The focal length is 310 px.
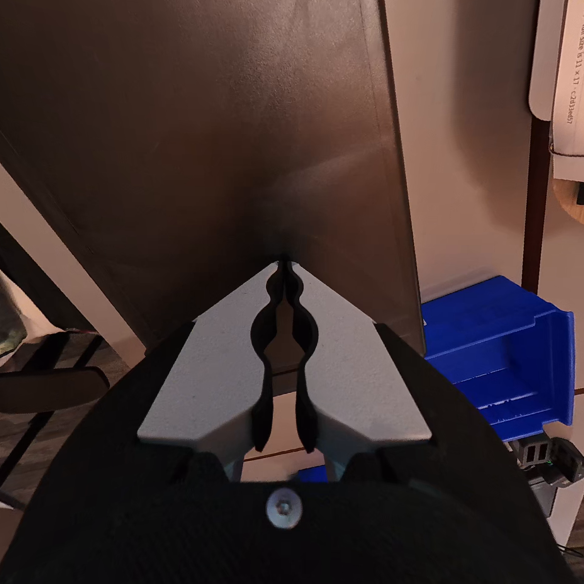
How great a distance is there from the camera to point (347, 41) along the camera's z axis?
4.27 inches

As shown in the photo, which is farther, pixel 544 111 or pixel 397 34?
pixel 544 111

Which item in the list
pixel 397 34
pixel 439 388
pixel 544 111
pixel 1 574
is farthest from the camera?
pixel 544 111

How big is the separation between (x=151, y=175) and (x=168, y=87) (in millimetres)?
33

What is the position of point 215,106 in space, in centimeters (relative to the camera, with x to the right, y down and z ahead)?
(-2.9, -7.0, 11.7)

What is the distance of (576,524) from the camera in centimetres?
256.6

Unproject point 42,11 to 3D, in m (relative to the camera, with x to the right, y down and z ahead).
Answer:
(-0.082, -0.092, 0.099)

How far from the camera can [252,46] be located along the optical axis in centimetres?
10.8

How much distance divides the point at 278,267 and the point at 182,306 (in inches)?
2.74

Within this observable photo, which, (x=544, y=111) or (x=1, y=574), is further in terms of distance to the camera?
(x=544, y=111)

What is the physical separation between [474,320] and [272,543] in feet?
1.267

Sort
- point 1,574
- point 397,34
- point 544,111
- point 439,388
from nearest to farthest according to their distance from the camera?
point 1,574 < point 439,388 < point 397,34 < point 544,111

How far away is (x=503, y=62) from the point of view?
0.289m

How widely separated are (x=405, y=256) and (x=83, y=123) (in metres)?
0.149

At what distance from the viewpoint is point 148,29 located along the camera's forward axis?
0.103 metres

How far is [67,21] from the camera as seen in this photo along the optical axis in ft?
0.332

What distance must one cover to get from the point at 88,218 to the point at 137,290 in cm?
4.0

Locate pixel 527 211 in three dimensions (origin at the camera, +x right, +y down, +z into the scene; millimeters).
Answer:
(272, -93, 367)

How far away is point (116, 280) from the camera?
0.508 feet

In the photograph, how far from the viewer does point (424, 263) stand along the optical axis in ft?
1.315

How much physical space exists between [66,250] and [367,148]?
39.5 cm

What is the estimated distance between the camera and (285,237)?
0.480 ft
